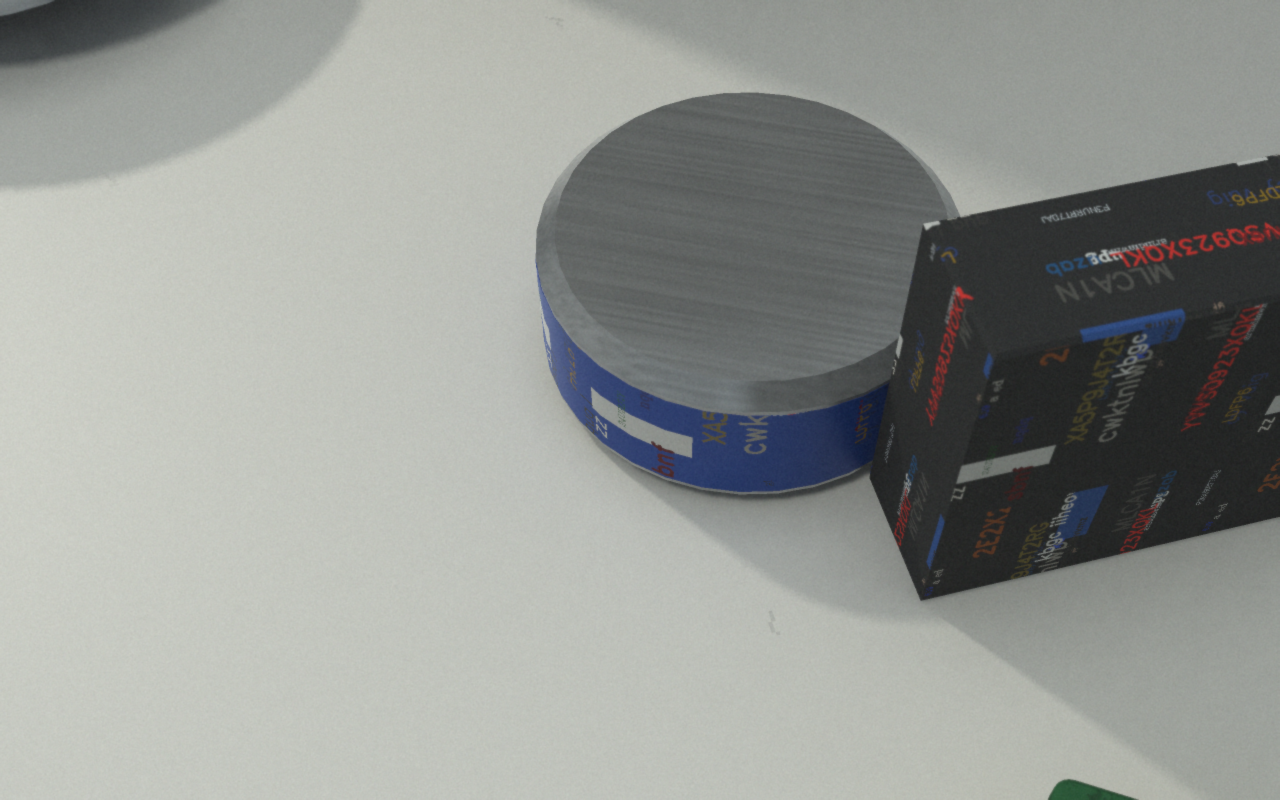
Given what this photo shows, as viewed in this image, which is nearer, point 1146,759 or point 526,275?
point 1146,759

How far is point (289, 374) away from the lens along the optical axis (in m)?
0.297

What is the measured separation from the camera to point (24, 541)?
0.274 meters

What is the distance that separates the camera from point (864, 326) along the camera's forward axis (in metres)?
0.258

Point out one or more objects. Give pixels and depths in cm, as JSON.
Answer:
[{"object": "can", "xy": [734, 287], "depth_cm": 26.4}]

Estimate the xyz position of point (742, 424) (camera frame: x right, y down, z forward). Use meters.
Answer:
(0.019, 0.004, 0.254)

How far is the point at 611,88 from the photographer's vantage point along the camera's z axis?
0.350 meters

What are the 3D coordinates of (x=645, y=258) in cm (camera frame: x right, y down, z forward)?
(0.1, -2.7, 26.9)

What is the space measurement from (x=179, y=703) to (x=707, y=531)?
0.336ft

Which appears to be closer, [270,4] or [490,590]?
[490,590]

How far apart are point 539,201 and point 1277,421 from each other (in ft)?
0.545

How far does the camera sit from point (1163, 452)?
23.9cm

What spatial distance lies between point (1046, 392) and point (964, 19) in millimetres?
180

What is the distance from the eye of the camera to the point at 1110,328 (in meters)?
0.206

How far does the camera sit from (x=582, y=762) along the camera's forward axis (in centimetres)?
24.5

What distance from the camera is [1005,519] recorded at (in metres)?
0.245

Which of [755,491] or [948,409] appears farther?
[755,491]

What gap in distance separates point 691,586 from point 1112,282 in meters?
0.097
